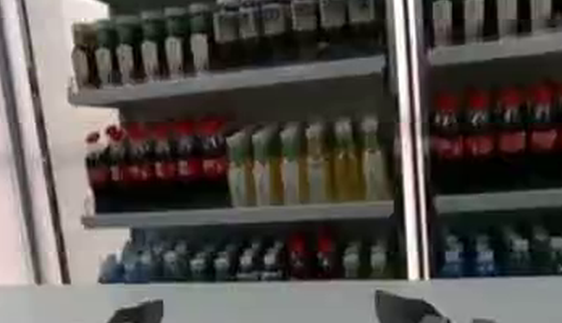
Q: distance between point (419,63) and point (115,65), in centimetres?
Approximately 83.6 cm.
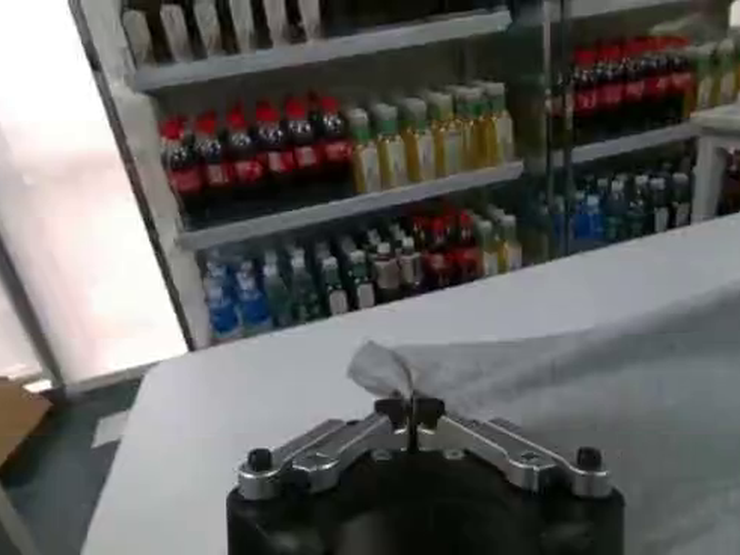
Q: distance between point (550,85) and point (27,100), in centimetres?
Approximately 150.2 cm.
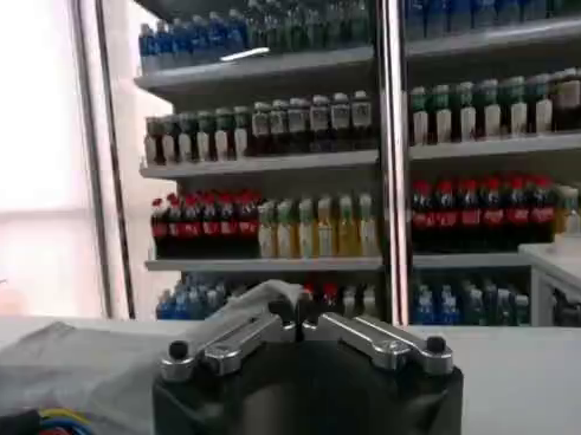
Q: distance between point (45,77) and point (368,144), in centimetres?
Approximately 195.0 cm.
